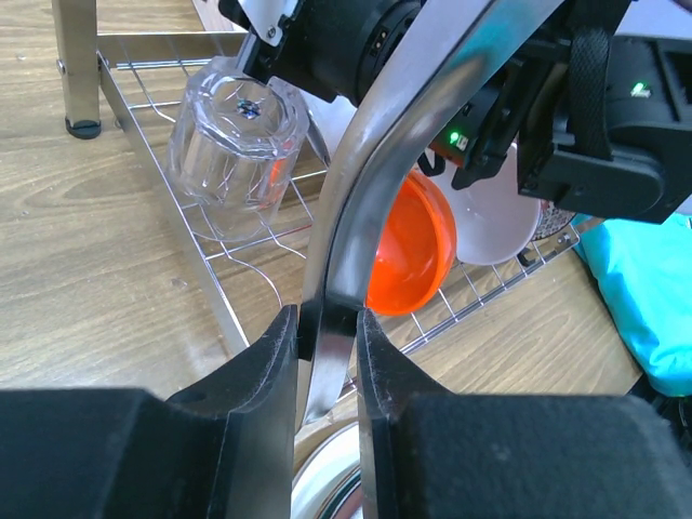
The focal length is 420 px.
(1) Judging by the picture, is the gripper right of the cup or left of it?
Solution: Right.
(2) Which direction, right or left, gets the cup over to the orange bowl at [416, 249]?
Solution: Right.
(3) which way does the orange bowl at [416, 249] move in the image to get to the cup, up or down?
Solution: Up.
